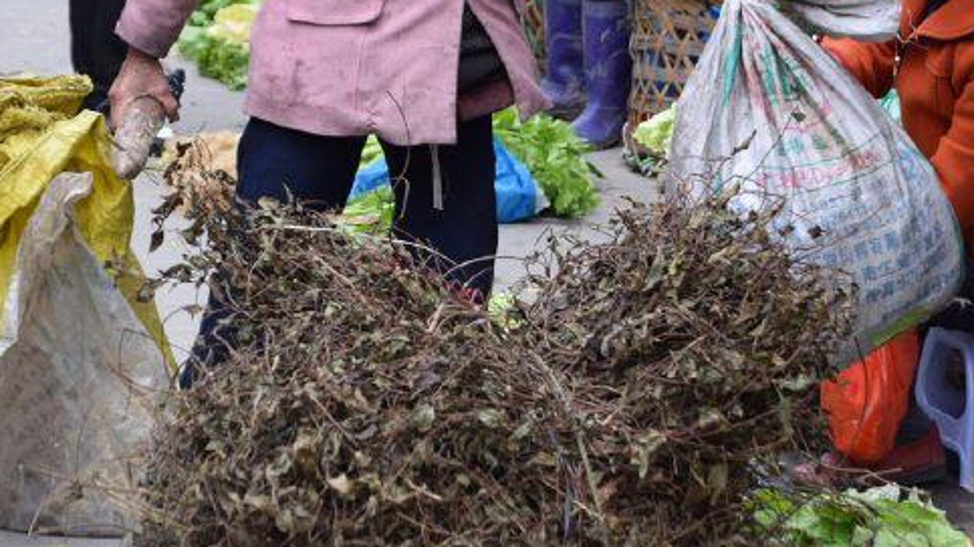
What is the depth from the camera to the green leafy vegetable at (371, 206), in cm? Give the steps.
Opposite edges: (344, 207), (394, 207)
True span parallel to the image plane ≈ 12.9 cm
Apparent span = 394 − 344 = 50 px
Focal length ≈ 4230 px
Distance from the camera = focal length × true span ÷ apparent span = 4230 × 12.9 ÷ 50 = 1091.3 cm
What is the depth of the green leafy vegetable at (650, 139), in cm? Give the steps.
Opposite edges: (668, 104), (654, 177)
True span parallel to the image plane ≈ 23.1 cm
Apparent span = √((668 − 654)² + (177 − 104)²) = 74 px
Distance from the camera = focal length × true span ÷ apparent span = 4230 × 23.1 ÷ 74 = 1320.4 cm
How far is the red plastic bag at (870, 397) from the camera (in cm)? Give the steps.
Opposite edges: (901, 333), (878, 464)
True span parallel to the image plane ≈ 27.5 cm
Apparent span = √((901 − 878)² + (464 − 333)²) = 133 px
Distance from the camera = focal length × true span ÷ apparent span = 4230 × 27.5 ÷ 133 = 874.6 cm
